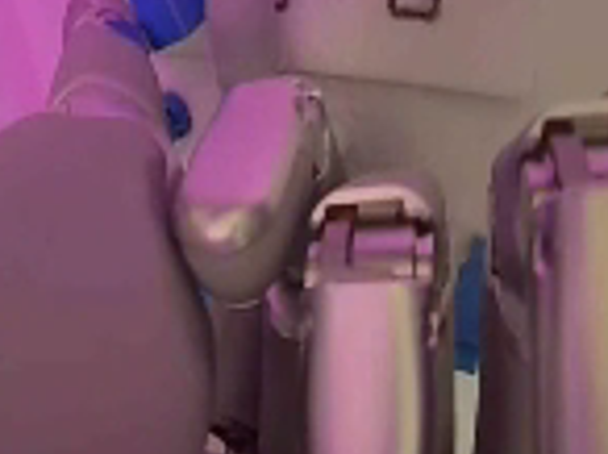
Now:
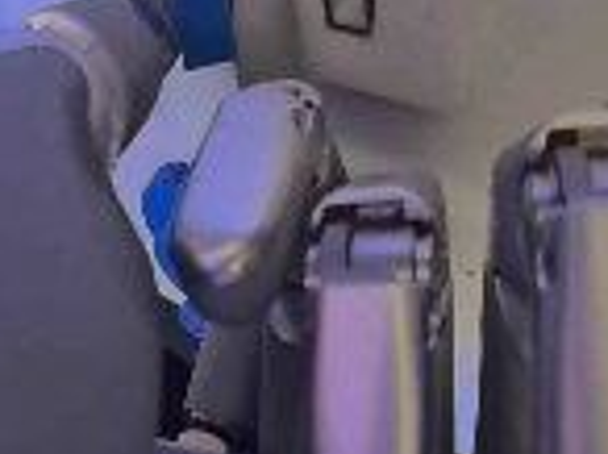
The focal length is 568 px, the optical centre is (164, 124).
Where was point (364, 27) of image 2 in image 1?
[429, 8]
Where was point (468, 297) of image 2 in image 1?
hidden
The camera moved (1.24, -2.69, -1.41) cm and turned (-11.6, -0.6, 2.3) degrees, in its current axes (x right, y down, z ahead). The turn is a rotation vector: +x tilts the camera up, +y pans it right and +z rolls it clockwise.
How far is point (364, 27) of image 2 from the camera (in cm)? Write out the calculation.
Same point in image 1: (429, 8)
Lens distortion: too large to triangulate
Estimated depth: about 12.0 cm
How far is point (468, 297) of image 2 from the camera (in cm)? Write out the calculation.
Same point in image 1: hidden, so can't triangulate
Estimated depth: about 15.6 cm
